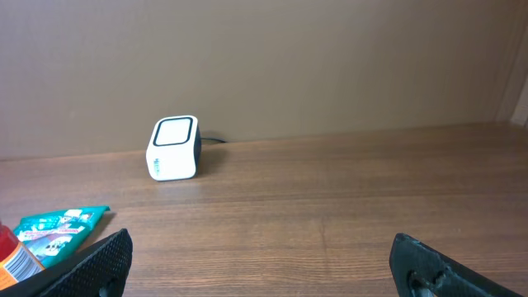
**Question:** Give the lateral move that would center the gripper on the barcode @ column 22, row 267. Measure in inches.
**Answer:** left by 7.5

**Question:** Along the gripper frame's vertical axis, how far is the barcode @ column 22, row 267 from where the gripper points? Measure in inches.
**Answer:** down by 4.1

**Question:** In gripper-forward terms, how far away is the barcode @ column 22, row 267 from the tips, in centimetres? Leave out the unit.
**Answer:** 7.9

